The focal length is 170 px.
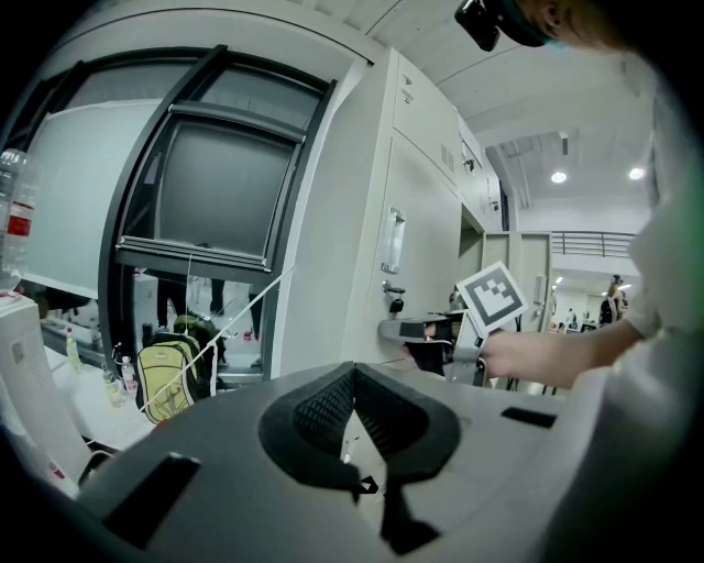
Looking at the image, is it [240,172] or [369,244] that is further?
[240,172]

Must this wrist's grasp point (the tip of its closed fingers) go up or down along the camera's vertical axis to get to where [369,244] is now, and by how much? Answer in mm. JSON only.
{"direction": "up", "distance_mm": 111}

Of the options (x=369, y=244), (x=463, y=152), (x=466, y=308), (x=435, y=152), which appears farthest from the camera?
(x=463, y=152)

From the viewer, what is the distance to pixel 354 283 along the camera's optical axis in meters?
0.247

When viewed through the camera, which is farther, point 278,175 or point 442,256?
point 278,175

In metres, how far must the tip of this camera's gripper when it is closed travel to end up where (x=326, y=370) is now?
0.030

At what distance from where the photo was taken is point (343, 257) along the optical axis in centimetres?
26.4

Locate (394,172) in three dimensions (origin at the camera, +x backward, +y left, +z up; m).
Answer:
(-0.267, -0.074, 0.201)

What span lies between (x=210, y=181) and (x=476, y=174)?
3.221ft

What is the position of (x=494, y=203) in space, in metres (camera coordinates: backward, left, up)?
(-0.631, -0.696, 0.386)

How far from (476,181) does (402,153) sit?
455mm

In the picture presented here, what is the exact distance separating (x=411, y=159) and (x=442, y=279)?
0.283 meters

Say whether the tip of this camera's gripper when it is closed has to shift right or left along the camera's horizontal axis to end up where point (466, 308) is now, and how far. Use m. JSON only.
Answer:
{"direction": "right", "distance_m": 0.125}

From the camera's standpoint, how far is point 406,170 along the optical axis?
284 mm

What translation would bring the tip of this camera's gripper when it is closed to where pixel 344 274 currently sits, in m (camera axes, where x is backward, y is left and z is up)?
(-0.146, 0.022, 0.065)

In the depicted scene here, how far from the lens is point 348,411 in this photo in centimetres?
9.1

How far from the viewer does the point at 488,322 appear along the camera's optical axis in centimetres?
15.1

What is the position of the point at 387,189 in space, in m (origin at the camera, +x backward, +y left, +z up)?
(-0.263, -0.059, 0.160)

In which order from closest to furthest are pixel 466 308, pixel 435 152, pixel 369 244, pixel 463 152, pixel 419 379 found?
pixel 419 379 → pixel 466 308 → pixel 369 244 → pixel 435 152 → pixel 463 152

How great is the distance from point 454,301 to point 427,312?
153mm

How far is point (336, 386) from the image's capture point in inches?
3.15

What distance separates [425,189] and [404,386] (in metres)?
0.375

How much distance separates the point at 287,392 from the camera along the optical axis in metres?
0.061

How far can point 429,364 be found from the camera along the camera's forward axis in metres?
0.227

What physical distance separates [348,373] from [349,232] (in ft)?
0.709

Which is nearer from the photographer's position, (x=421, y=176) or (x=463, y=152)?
(x=421, y=176)

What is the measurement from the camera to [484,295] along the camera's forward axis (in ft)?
0.524
